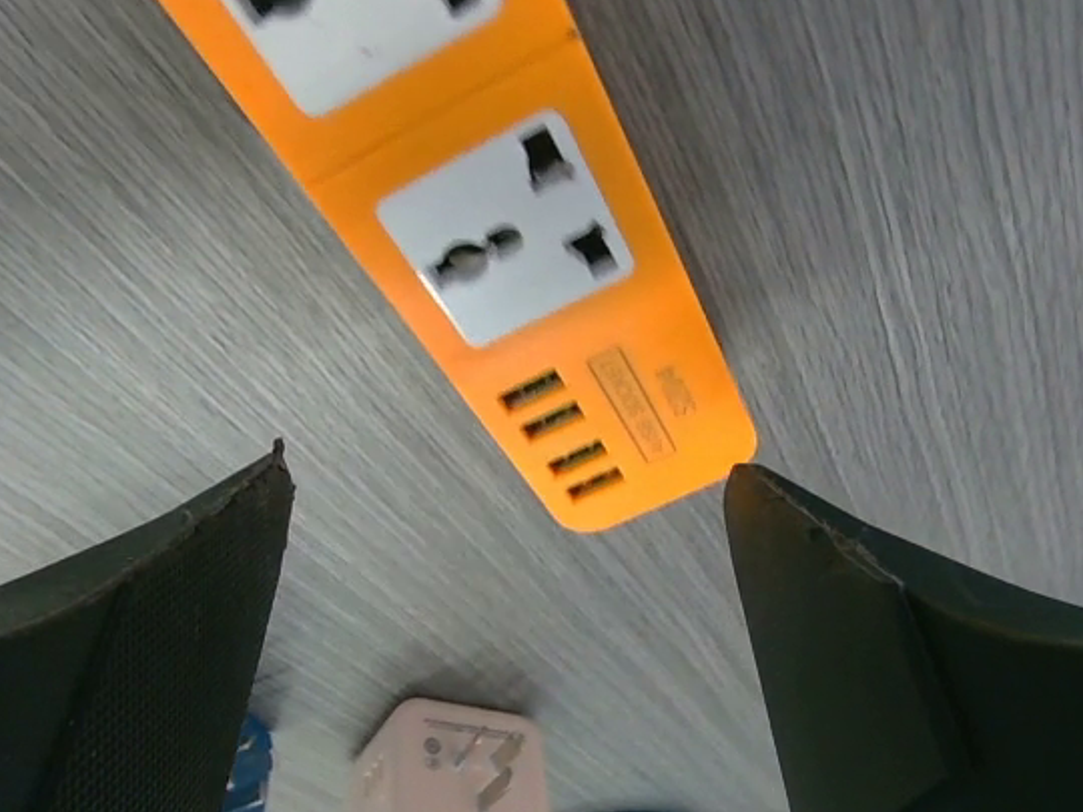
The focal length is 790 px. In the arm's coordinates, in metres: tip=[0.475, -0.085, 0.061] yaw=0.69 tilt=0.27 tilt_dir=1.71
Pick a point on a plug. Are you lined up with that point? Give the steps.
Plug: pixel (446, 778)
Where the gripper would land: (504, 436)
Gap right in the image ≈ -0.021 m
Gap up in the image ≈ -0.150 m
Image right, in the arm's axes = (cos(yaw), sin(yaw)) = (cos(0.69), sin(0.69)) = (0.771, 0.637)
Image up, in the arm's axes = (-sin(yaw), cos(yaw)) = (-0.637, 0.771)
Move = gap right × image right + gap up × image up = -0.021 × (0.771, 0.637) + (-0.150) × (-0.637, 0.771) = (0.079, -0.129) m
Target = tip + move = (0.475, -0.085) + (0.079, -0.129) = (0.554, -0.214) m
Distance to move = √(0.079² + (-0.129)²) = 0.151 m
Lined up (within 0.02 m)? 0.151 ≥ 0.02, so no
